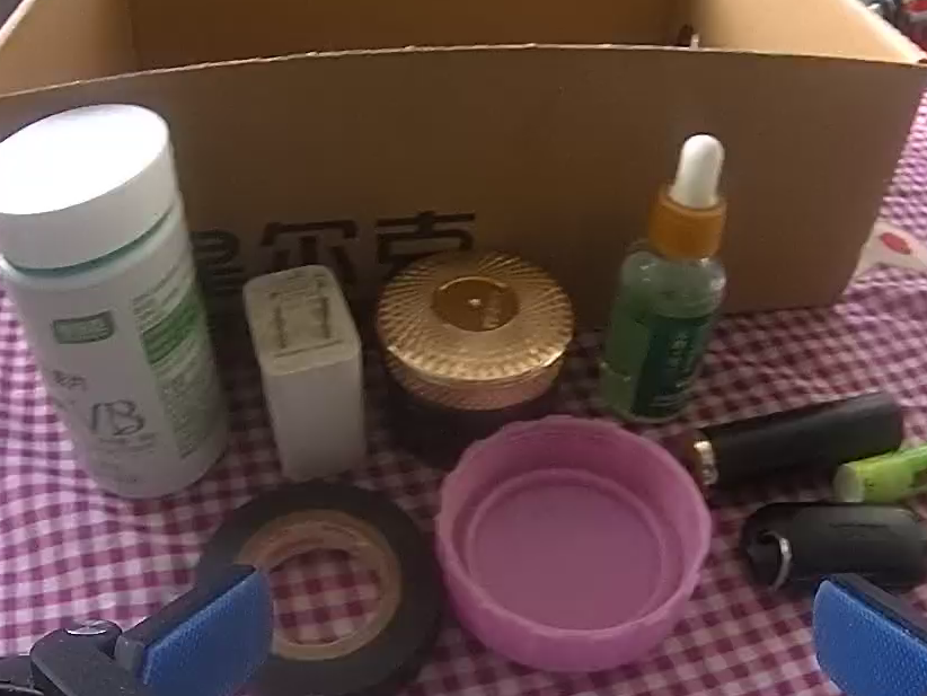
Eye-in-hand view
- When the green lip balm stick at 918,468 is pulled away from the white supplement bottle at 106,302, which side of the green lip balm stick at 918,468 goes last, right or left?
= left
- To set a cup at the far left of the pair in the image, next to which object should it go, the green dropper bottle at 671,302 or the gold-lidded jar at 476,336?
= the gold-lidded jar
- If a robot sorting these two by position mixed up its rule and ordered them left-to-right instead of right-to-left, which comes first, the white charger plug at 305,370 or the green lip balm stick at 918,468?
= the white charger plug
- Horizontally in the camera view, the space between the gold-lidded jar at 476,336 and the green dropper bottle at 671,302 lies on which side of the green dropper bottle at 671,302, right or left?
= left
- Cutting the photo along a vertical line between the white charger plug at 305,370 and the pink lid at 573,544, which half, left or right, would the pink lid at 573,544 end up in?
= right
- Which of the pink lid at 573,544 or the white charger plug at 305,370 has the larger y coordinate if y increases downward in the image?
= the pink lid
